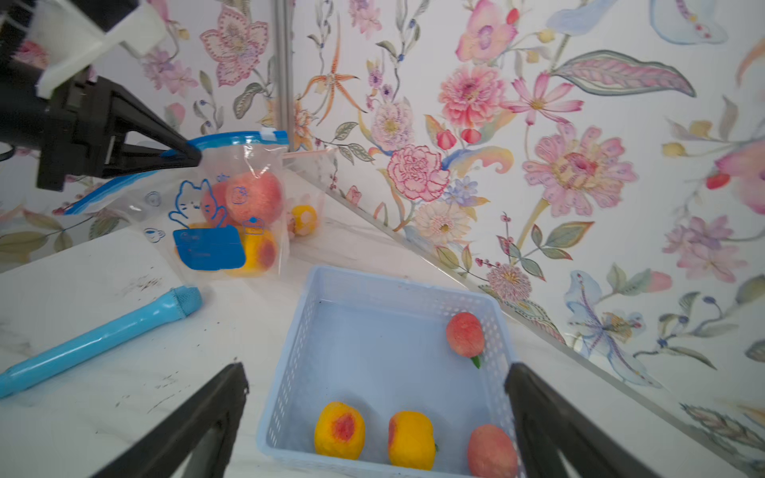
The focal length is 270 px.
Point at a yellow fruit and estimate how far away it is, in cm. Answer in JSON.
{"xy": [338, 435], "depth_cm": 31.9}
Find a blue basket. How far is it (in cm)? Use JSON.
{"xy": [367, 354], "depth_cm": 45.2}
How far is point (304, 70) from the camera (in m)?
0.711
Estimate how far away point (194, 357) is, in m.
0.406
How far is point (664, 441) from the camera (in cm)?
43.5
